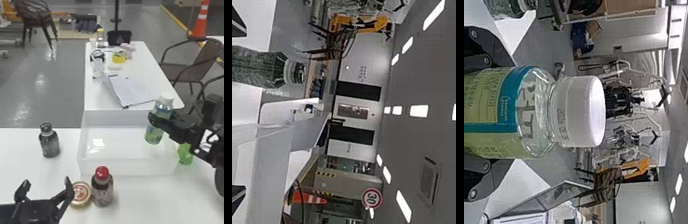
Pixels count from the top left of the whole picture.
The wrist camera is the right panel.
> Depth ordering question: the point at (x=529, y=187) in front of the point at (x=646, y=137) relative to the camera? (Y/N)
Y.
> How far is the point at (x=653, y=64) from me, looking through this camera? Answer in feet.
17.0 feet.
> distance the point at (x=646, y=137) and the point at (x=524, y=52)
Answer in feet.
9.4 feet.
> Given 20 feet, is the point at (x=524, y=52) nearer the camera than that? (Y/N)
Y.
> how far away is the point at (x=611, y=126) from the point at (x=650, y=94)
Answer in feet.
4.5 feet.
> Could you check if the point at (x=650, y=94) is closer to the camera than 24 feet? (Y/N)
Y.
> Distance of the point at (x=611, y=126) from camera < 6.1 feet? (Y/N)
N.
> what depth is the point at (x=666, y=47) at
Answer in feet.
15.2 feet.
